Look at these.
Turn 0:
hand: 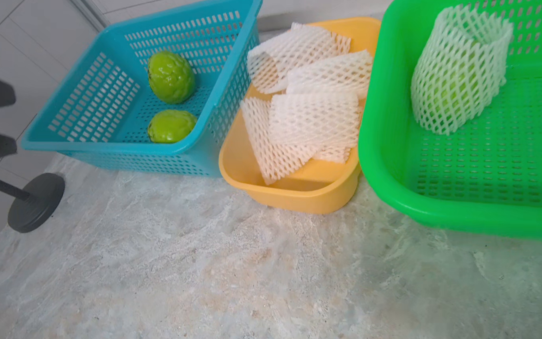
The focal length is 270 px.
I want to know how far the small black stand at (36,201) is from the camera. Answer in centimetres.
53.3 cm
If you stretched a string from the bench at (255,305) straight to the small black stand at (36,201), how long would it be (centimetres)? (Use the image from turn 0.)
48.9 cm
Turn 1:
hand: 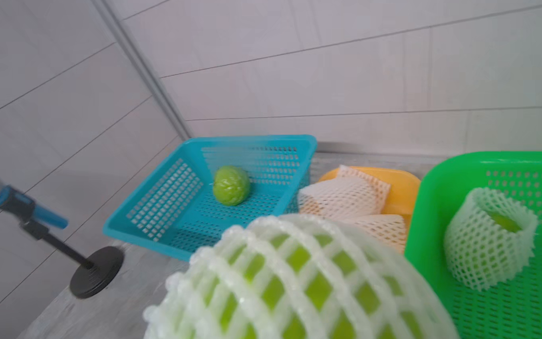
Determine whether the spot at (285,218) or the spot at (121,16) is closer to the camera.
the spot at (285,218)
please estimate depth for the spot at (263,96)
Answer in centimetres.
62.5 cm
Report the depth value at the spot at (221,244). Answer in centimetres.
7.8 cm
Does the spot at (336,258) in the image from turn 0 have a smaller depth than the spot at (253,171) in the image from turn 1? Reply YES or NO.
YES
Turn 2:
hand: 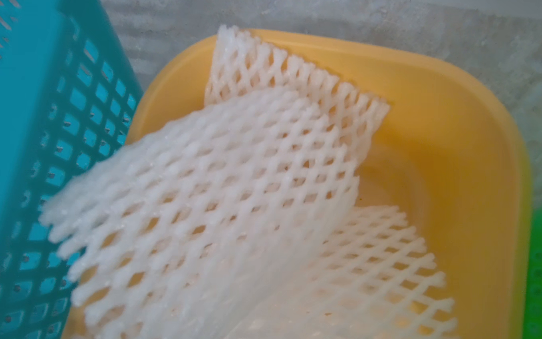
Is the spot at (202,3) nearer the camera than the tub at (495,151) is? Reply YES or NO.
NO
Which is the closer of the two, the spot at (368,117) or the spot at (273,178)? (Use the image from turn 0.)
the spot at (368,117)
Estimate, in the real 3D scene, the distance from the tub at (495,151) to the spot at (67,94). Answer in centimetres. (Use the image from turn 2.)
16.7 cm
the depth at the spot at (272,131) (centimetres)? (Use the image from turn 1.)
67.6 cm
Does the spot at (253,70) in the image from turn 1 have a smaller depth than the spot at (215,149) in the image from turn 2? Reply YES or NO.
NO
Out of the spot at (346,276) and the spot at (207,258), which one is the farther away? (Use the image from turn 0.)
the spot at (207,258)
